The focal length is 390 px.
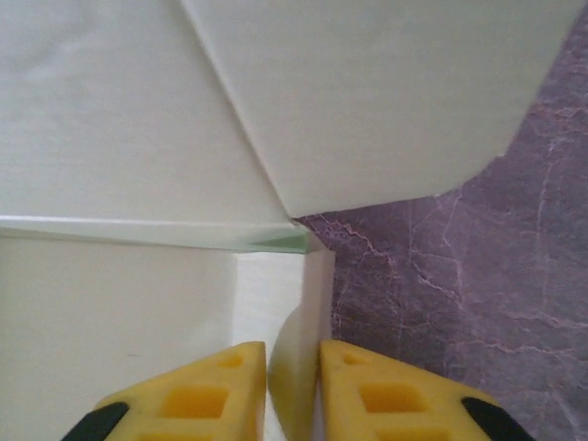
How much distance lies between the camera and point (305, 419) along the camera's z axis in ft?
0.30

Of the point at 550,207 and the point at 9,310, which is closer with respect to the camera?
the point at 550,207

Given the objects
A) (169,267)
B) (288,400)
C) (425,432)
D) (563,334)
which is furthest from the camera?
(169,267)

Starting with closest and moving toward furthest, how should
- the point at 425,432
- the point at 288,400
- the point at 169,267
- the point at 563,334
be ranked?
1. the point at 425,432
2. the point at 288,400
3. the point at 563,334
4. the point at 169,267

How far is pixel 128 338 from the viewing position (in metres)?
0.14

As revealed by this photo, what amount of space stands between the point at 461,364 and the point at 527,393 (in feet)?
0.06

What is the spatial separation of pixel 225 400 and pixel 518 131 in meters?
0.12

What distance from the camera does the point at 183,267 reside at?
136mm

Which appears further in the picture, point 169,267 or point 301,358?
point 169,267

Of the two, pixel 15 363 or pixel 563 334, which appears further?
pixel 15 363

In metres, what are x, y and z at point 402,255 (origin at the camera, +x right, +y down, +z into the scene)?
(0.035, 0.011, 0.125)

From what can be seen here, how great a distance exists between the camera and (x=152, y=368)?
0.14 metres

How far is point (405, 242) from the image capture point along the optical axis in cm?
12.6

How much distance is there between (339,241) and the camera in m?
0.13

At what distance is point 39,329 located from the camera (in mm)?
146

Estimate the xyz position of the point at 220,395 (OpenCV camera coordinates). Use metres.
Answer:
(-0.013, 0.032, 0.072)

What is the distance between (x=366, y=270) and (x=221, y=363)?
6.2 cm

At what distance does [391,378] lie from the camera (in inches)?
2.86

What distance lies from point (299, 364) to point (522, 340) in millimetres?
71

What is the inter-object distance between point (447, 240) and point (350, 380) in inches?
2.67

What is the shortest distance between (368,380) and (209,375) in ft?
0.10

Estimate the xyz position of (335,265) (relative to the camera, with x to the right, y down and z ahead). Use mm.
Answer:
(14, 15, 129)

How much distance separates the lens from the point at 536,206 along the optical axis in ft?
0.39
